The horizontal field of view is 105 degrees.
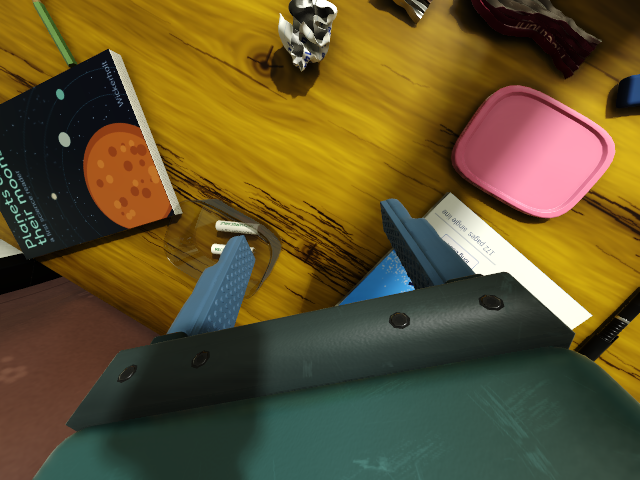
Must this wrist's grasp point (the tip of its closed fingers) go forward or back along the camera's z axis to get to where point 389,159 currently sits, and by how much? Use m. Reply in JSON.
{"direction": "forward", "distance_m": 0.061}

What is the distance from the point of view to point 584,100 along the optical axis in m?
0.183

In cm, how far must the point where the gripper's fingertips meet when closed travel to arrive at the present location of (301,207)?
8.9

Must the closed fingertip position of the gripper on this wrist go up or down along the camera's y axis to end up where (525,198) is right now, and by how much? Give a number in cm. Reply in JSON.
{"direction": "up", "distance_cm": 2.9}

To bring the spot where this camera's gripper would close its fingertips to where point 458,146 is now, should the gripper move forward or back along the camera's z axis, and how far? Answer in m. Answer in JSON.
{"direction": "forward", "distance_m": 0.043}

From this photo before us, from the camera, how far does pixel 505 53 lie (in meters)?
0.184

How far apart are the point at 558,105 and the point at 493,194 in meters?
0.072

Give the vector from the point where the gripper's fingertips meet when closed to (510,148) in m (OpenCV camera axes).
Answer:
(0.152, -0.067, 0.039)

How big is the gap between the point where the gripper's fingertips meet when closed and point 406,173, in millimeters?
114

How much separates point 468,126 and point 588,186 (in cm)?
10.1

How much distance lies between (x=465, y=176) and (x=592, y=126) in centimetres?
8.8

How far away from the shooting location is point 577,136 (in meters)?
0.183

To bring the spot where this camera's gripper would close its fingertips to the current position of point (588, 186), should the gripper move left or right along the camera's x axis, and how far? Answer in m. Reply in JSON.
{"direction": "right", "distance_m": 0.209}

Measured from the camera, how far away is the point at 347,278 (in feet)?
0.809

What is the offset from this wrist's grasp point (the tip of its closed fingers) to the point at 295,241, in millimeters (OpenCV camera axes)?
(-21, 6, 93)

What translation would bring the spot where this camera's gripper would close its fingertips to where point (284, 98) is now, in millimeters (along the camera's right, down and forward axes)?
(-28, -120, 63)

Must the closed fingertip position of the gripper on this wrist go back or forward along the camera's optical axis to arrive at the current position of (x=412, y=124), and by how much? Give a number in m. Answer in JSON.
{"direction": "forward", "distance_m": 0.052}

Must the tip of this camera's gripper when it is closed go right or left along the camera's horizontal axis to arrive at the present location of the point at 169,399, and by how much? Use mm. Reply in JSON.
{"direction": "left", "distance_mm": 30}

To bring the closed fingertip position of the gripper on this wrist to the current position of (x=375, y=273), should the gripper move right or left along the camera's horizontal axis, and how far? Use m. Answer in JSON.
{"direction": "right", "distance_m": 0.056}

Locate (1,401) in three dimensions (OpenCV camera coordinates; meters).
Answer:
(-0.235, 0.119, 0.181)
